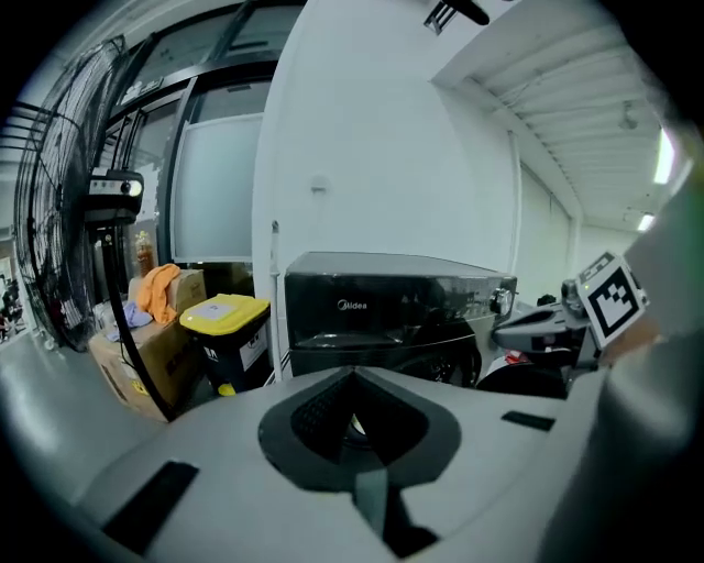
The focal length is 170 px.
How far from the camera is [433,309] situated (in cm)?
28.3

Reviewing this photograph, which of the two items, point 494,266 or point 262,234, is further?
point 494,266

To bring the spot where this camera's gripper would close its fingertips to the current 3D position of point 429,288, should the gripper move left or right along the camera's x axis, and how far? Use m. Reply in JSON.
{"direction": "right", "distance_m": 0.133}

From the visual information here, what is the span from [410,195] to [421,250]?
1.234 ft

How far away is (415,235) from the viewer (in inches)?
41.29

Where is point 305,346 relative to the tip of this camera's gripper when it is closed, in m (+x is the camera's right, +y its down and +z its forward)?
(-0.081, 0.056, 0.159)

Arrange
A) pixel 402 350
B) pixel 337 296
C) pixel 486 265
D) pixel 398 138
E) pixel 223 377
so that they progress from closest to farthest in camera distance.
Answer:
pixel 337 296
pixel 402 350
pixel 223 377
pixel 398 138
pixel 486 265

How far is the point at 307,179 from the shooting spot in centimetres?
84.5

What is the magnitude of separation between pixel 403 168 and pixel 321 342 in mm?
1127

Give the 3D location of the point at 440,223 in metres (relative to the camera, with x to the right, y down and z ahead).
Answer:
(0.657, -0.421, 1.064)

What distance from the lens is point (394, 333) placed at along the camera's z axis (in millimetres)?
282

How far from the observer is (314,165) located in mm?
829

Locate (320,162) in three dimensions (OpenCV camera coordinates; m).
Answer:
(-0.159, -0.695, 0.830)

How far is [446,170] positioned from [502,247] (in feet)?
3.14

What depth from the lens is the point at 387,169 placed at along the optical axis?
35.65 inches

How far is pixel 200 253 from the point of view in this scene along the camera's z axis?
3.641 feet

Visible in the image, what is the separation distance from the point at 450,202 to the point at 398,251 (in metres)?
0.56

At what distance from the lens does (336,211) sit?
0.92 meters

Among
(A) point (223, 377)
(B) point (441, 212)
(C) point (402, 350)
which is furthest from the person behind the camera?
(B) point (441, 212)

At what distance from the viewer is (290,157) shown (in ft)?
2.60

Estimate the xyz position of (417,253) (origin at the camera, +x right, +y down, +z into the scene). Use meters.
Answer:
(0.473, -0.200, 1.084)

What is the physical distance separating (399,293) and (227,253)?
1.41 meters

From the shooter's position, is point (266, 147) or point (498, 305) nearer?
point (498, 305)

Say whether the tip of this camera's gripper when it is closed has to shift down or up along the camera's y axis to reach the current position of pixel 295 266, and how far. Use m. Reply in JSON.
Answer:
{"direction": "up", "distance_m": 0.083}

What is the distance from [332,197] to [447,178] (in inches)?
33.45

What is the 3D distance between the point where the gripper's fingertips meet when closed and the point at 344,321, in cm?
15.7

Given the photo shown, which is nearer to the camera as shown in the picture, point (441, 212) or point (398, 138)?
point (398, 138)
